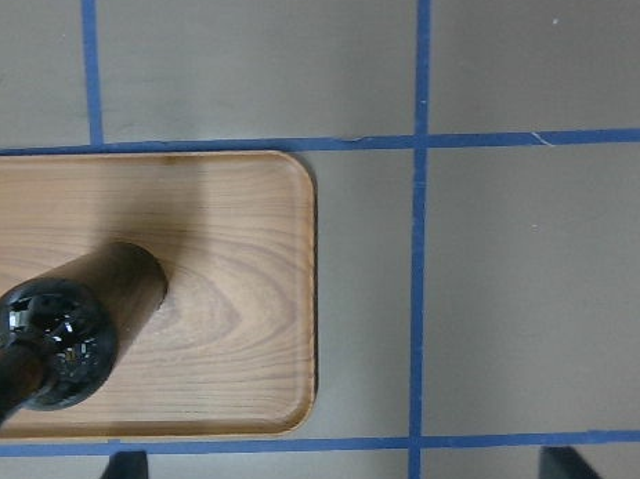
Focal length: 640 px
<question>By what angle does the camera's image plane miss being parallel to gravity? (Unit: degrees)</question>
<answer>81°</answer>
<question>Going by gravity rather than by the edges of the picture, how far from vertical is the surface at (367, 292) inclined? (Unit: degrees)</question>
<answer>90°</answer>
